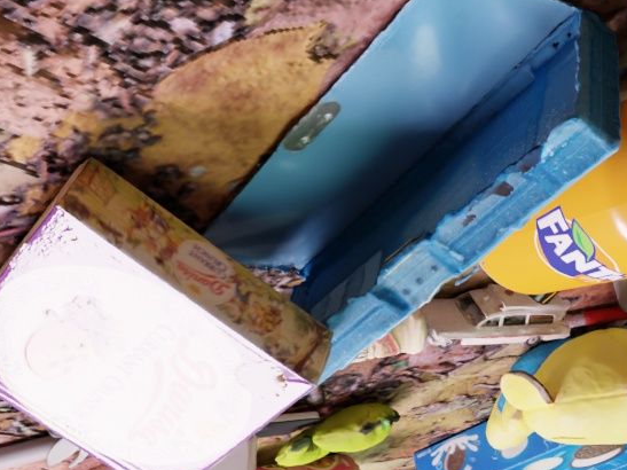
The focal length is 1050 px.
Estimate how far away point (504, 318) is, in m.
0.685
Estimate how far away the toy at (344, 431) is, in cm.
83.7
